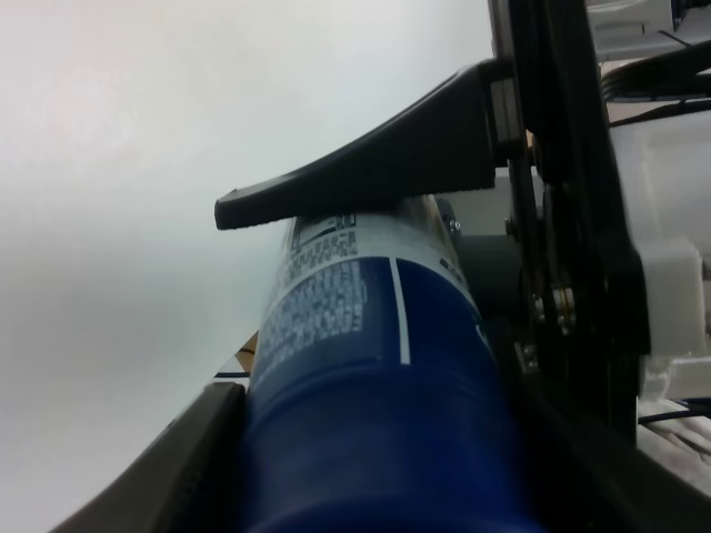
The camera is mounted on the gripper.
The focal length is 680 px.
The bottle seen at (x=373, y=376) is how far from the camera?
Roughly 88 mm.

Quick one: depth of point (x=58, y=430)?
Roughly 354 mm.

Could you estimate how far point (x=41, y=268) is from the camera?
Roughly 342 mm.

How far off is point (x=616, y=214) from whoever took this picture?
Roughly 108 mm.

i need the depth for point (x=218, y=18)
Roughly 422 mm.

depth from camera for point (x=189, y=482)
Roughly 86 mm.

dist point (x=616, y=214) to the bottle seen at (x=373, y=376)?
Roughly 49 mm.

